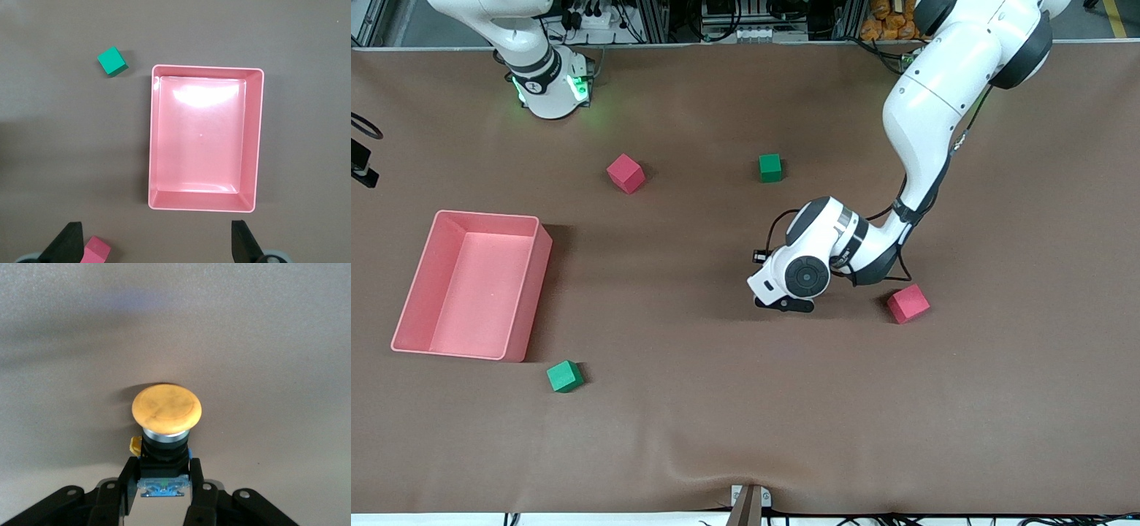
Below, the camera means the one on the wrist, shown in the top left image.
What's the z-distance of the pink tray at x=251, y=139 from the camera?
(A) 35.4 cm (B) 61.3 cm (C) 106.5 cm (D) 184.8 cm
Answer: B
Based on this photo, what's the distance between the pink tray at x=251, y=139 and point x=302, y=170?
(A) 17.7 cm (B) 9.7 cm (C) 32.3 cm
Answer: A
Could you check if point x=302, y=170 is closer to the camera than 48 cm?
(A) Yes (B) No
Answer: B
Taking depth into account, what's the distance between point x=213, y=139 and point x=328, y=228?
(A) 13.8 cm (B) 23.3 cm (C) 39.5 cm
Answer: C
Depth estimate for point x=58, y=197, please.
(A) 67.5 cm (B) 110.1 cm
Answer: A
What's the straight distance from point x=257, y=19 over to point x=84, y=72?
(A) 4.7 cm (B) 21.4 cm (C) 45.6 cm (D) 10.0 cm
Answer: C
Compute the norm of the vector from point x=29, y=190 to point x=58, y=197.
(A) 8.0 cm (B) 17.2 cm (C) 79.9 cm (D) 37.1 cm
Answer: A
